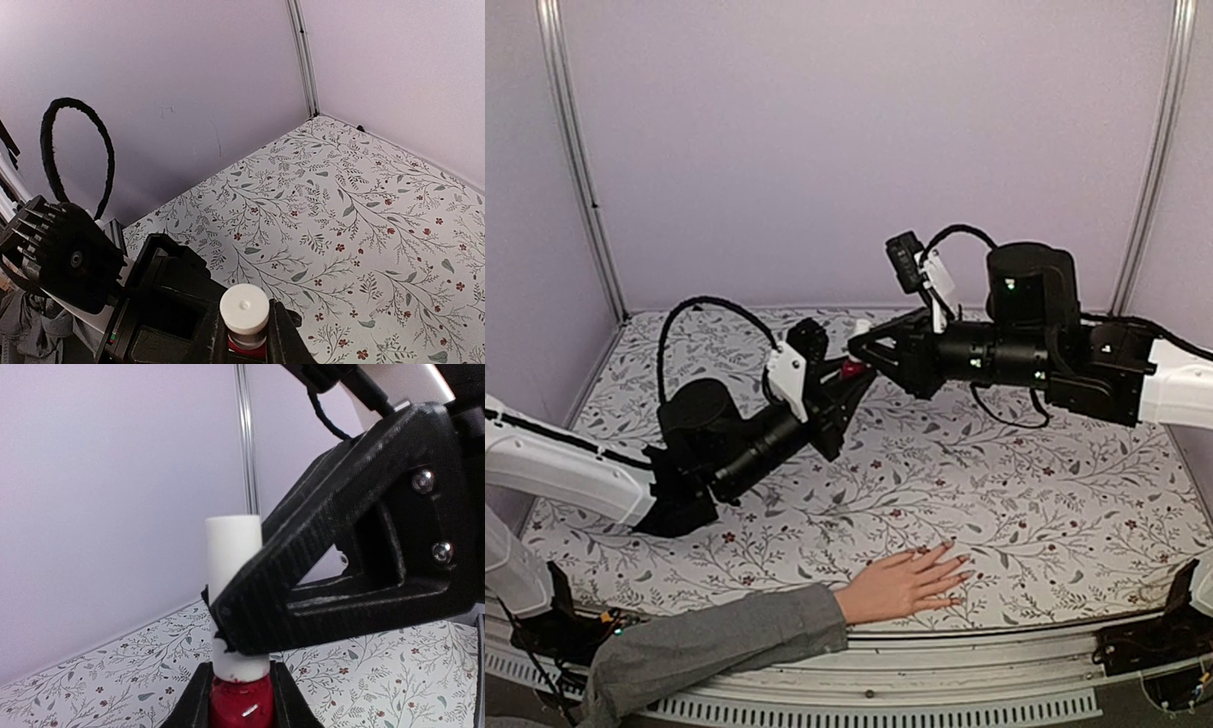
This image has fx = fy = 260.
Which is the closer of the two, the spot at [414, 161] or the white cap at pixel [244, 307]? white cap at pixel [244, 307]
In terms of distance to the camera, which is greater: the spot at [319, 316] or the spot at [183, 292]? spot at [319, 316]
So how far away from us is the spot at [60, 191] in this picture, in meters? Number only. 0.106
Compute the depth of the spot at [139, 75] in camera coordinates. Answer in meters. Number only. 0.555
How far off is the spot at [346, 22] from whoever took this picture, in meters? Number only. 0.536
Looking at this photo, what's the depth of the spot at [175, 123], in meters? Number only. 0.660
Estimate the true distance between the spot at [175, 123] and the spot at [183, 292]. Answer in meters. Number only. 0.592
